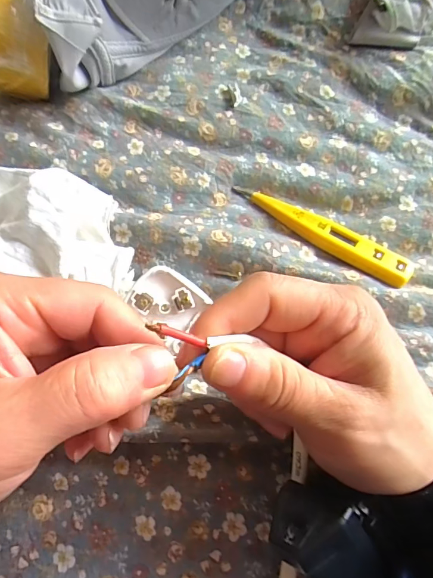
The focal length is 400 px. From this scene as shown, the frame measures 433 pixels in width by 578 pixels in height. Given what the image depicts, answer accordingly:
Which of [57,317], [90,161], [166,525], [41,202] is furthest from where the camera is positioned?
[90,161]

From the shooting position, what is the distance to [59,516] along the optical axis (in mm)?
201

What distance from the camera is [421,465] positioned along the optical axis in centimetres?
14.9

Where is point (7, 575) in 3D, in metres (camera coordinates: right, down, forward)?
(-0.109, 0.150, 0.195)

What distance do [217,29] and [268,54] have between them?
47 millimetres

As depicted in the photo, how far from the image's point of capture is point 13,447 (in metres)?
0.108

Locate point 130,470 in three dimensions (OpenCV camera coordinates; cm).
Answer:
(-4.6, 9.6, 20.4)

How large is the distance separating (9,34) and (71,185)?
0.324 feet

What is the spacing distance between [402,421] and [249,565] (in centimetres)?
11.4

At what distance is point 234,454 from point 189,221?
0.476 feet

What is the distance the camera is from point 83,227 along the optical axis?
25.5 cm

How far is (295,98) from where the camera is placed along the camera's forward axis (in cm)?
30.0

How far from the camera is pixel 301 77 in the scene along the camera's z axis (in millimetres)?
303

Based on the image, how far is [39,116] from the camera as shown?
295 millimetres

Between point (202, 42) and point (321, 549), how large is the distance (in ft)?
1.107

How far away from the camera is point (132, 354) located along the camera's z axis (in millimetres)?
128

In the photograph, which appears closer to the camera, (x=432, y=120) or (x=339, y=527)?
(x=339, y=527)

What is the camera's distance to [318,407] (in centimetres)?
14.0

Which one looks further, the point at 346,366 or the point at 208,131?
the point at 208,131

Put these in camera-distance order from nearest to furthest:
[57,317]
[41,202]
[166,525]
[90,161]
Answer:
1. [57,317]
2. [166,525]
3. [41,202]
4. [90,161]

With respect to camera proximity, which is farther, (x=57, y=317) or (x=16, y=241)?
(x=16, y=241)

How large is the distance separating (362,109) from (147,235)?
0.181 meters

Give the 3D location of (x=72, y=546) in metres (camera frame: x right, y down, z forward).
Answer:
(-0.074, 0.133, 0.195)
